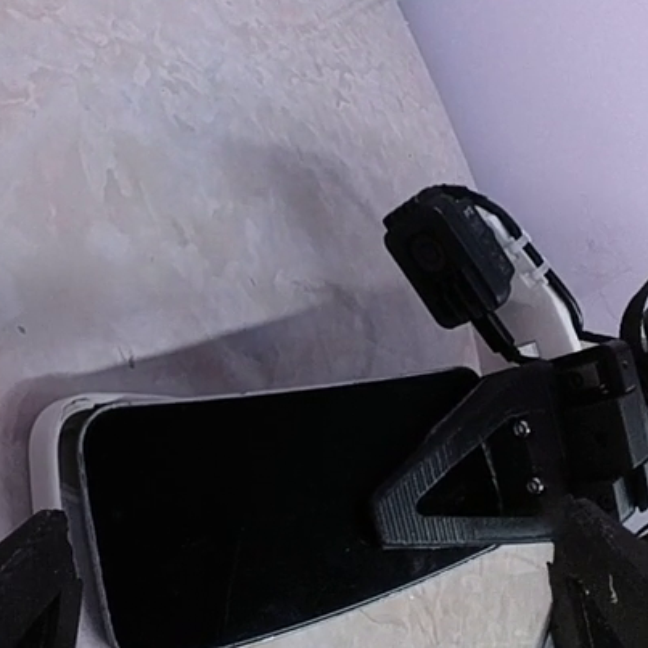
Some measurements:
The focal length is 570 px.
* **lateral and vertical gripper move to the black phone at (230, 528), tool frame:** left by 2.1 centimetres and down by 3.5 centimetres
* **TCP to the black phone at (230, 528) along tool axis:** 3.0 centimetres
